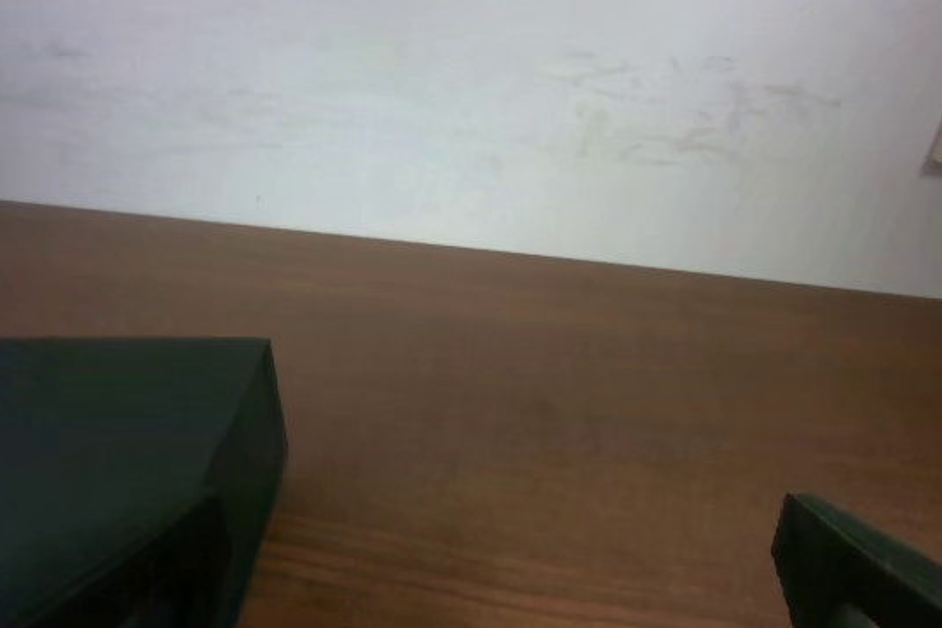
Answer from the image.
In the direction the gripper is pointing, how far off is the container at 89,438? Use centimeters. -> 11.0 cm
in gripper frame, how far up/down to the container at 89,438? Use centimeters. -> down by 6.8 cm
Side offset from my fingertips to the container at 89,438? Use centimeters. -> left by 16.5 cm
